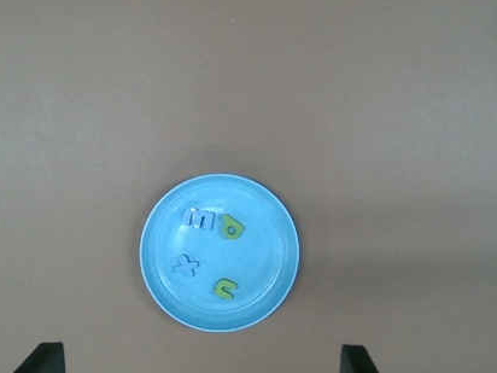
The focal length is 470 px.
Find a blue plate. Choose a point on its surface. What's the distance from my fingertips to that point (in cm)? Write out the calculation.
Where the fingertips would meet: at (202, 371), depth ≈ 16.4 cm
Blue plate: at (218, 244), depth ≈ 60.4 cm
Ahead = object depth - fingertip depth = 60.4 - 16.4 = 44.0 cm
Right of the fingertips ≈ -0.6 cm
Down from the fingertips ≈ 0.2 cm
Straight-line distance = √(ahead² + right² + down²) = √(44.0² + (-0.6)² + 0.2²) = 44.0 cm
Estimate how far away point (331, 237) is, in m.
0.619
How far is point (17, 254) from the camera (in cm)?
59.7
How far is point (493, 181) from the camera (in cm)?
62.9
